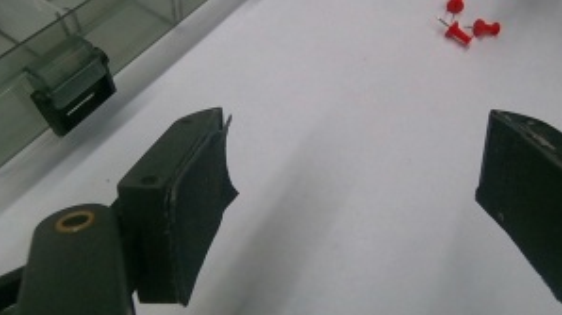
To give the red pushpin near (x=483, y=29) more sideways clearance from the latch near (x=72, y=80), which way should the red pushpin be slid in the image, left or right?
(a) right
(b) left
a
If the camera's far clipping plane were pulled steadily inward, which of the latch or the red pushpin would get clipped first?
(a) the latch
(b) the red pushpin
b
If the robot grabbed the red pushpin when it meant to grab the latch, did it err to the right or left?
(a) right
(b) left
a
If a torch held at the camera lights two identical objects, which ends up lit more weakly, the latch or the red pushpin?
(a) the red pushpin
(b) the latch
a
